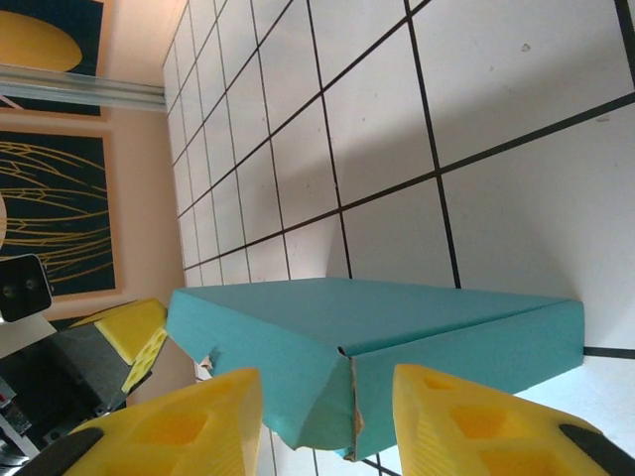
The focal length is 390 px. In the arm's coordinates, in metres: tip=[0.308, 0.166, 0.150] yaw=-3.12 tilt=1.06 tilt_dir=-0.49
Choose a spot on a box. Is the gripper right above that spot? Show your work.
Box: at (377, 327)
Going straight down, the gripper lands at: (595, 312)
Gap right in the picture: about -0.023 m
Gap up in the picture: about 0.004 m
Picture right, in the arm's axes = (cos(yaw), sin(yaw)) = (cos(-3.12), sin(-3.12)) = (-1.000, -0.022)
Picture up, in the arm's axes = (-sin(yaw), cos(yaw)) = (0.022, -1.000)
Move = gap right * picture right + gap up * picture up = -0.023 * (-1.000, -0.022) + 0.004 * (0.022, -1.000) = (0.023, -0.003) m
New position = tip + move = (0.308, 0.166) + (0.023, -0.003) = (0.331, 0.163) m
Distance to move = sqrt(0.023^2 + (-0.003)^2) = 0.023 m
Lined up (within 0.02 m)? 0.023 >= 0.02, so no
